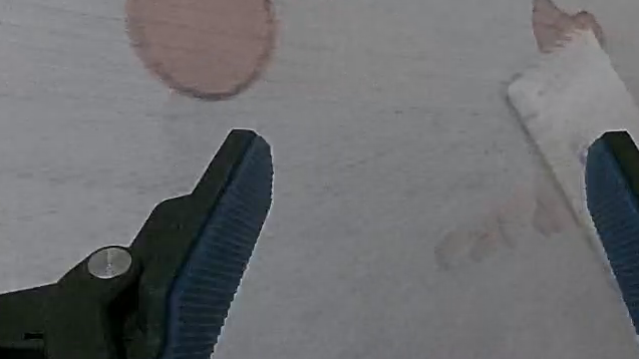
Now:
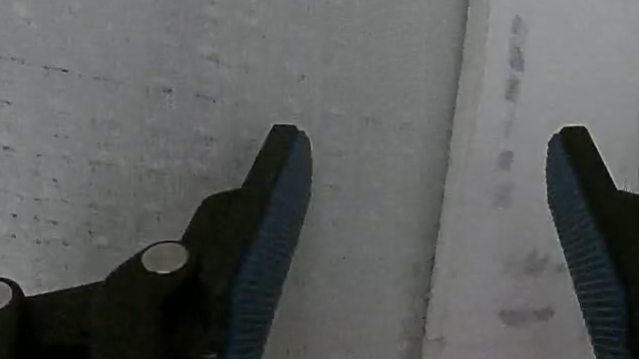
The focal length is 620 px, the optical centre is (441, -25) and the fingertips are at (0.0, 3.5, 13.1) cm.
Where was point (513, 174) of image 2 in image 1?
[441, 214]
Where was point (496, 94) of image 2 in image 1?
[418, 162]
